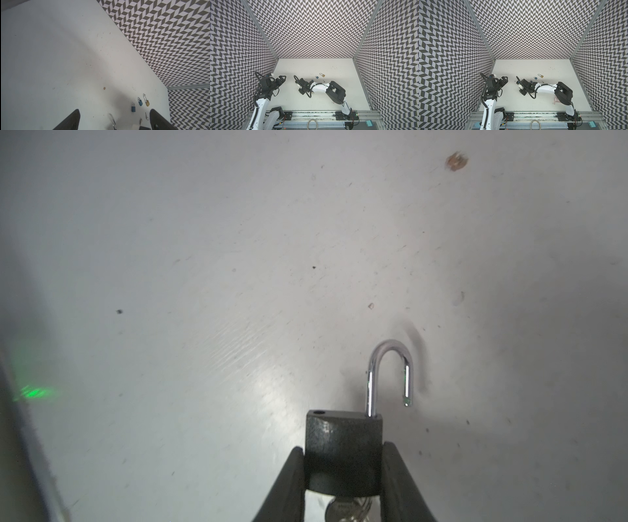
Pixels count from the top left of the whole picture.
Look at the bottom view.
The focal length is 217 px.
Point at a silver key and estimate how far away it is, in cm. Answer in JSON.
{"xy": [343, 506], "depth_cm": 8.3}
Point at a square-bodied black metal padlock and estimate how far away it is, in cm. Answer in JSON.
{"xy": [343, 436], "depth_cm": 8.6}
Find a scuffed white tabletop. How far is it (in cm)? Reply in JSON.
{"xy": [170, 266], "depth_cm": 14.4}
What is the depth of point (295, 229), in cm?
13.4
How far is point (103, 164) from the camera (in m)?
0.159
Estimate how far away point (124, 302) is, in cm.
14.7
